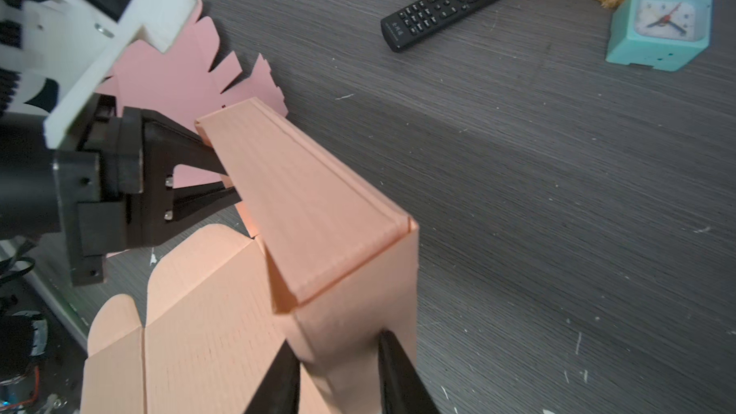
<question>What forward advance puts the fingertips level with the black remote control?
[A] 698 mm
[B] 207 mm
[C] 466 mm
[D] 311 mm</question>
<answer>D</answer>
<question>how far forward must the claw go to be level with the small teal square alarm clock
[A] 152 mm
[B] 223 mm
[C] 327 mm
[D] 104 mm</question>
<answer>B</answer>
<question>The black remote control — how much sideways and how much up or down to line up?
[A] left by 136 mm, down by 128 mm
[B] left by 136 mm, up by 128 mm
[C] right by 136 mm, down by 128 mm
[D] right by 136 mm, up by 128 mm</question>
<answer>D</answer>
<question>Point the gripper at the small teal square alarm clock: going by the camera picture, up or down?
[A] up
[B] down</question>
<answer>A</answer>
